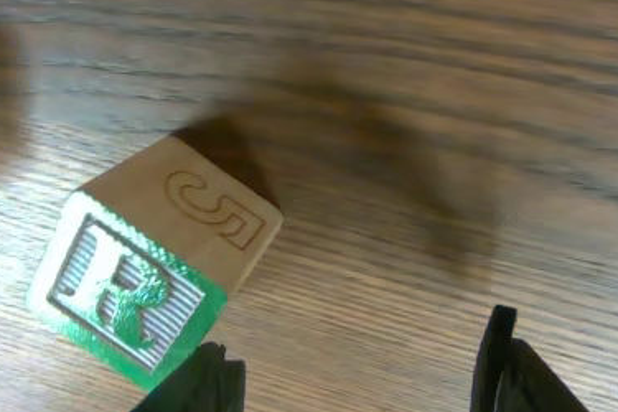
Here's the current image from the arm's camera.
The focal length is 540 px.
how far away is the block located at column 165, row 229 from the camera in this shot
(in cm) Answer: 9.1 centimetres
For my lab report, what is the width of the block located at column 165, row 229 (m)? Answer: 0.032 metres
